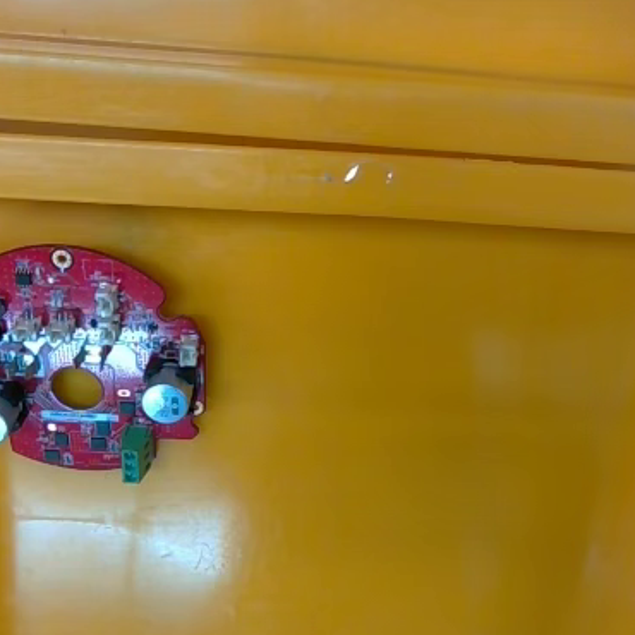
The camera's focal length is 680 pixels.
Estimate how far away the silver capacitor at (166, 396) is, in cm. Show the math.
Physical span ≈ 1.7 cm
Edges: (148, 415), (184, 379)
Span in the image = √((184 - 148)² + (415 - 379)²) = 51 px
Distance from the camera = focal length · physical span / span in the image = 680 · 1.7 / 51 = 22.7 cm
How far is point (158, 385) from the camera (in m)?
0.220
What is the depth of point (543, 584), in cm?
28.9
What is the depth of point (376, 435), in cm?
25.8
